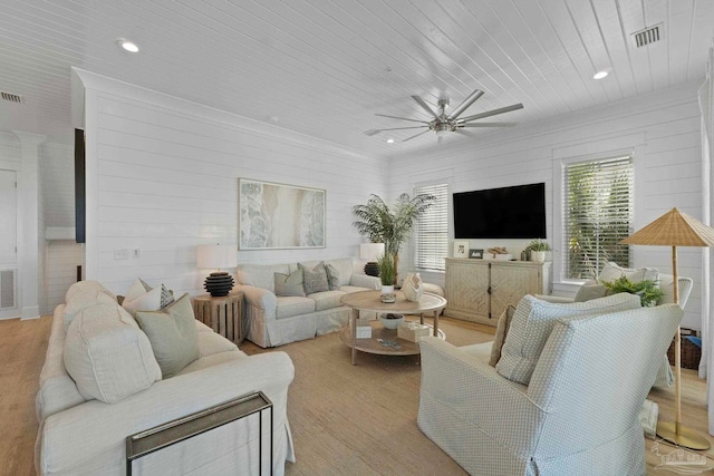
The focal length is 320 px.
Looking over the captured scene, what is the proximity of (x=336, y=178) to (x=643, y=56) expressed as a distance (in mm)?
4069

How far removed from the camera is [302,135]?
16.4ft

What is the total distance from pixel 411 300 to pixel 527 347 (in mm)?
1984

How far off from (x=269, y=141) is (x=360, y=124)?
4.49 ft

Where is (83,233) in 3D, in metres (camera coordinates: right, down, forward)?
(-2.84, -0.05, 3.32)

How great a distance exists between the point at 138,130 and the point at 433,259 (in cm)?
479

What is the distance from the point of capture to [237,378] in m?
1.58

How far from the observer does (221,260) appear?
370cm

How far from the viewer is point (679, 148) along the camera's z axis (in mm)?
3463

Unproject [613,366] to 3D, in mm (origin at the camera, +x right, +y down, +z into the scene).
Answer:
(1193, 598, 1494)

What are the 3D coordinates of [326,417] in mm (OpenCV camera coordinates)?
(-222, 1302, 2324)

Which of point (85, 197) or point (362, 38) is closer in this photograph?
point (362, 38)

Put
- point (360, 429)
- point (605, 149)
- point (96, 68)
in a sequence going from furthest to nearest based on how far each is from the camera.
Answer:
point (605, 149) > point (96, 68) > point (360, 429)

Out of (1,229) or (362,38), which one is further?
(1,229)

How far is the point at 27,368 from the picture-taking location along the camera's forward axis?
10.4ft

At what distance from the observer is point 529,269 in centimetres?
429

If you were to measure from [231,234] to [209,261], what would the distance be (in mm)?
752

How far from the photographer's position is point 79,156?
3.50 metres

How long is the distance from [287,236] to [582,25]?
409 centimetres

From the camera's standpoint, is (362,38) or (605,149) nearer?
(362,38)

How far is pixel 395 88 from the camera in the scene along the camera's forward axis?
3449 millimetres

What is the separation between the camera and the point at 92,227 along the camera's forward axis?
326cm

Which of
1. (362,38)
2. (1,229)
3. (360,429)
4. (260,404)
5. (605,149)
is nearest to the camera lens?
(260,404)
